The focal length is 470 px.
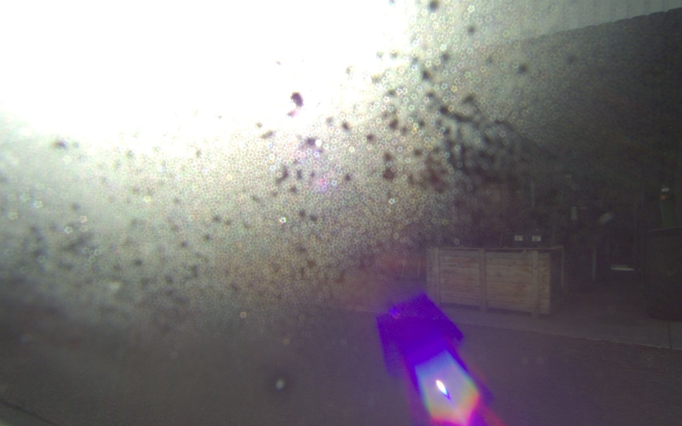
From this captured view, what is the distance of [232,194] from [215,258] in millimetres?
2442

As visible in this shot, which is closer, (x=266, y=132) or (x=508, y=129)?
(x=508, y=129)

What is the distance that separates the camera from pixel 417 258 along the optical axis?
38.6 feet

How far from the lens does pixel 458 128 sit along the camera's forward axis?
1589 centimetres

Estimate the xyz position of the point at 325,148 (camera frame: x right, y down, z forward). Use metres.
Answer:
(-0.68, -2.69, 20.55)

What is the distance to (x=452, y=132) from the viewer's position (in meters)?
16.7

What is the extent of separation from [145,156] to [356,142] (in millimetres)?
9600

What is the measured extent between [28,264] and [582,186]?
51.6 feet

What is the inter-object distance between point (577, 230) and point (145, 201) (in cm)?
990

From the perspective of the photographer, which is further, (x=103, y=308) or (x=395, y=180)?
(x=395, y=180)

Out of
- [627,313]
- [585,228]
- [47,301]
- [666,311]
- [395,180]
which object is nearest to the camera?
[666,311]

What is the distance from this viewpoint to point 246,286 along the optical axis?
10536mm

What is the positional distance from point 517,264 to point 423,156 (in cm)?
1067

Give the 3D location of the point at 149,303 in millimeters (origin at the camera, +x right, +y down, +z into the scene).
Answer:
(-3404, 1554, 8411)

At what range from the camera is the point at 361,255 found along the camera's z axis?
14665mm

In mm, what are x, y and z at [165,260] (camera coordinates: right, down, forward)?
(-4064, 1058, 10985)

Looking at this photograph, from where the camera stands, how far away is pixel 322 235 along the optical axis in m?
13.9

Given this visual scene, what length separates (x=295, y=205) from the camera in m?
27.3

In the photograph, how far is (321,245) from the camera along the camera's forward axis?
42.3 ft

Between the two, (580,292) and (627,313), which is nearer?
(627,313)

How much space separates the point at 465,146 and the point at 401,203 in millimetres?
5686

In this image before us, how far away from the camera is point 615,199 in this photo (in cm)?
1817

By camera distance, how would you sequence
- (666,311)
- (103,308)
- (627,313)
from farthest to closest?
(103,308), (627,313), (666,311)
